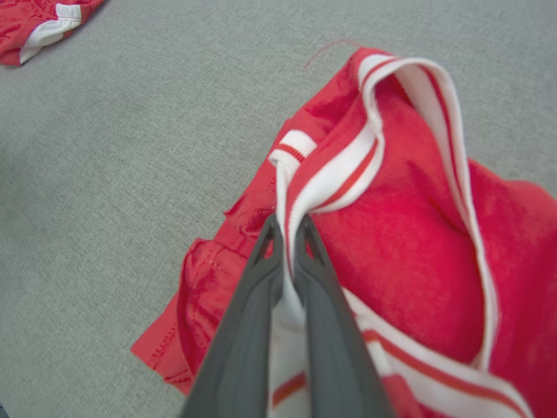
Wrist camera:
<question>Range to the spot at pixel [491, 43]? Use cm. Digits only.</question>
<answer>18.4</answer>
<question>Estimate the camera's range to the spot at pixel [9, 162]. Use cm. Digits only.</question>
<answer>23.6</answer>
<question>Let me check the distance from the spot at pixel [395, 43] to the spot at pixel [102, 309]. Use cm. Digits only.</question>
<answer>26.0</answer>
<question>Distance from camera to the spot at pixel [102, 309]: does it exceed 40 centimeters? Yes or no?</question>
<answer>no</answer>
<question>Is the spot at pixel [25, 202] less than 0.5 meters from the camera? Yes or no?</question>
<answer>yes</answer>
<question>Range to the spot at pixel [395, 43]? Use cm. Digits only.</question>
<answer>19.6</answer>
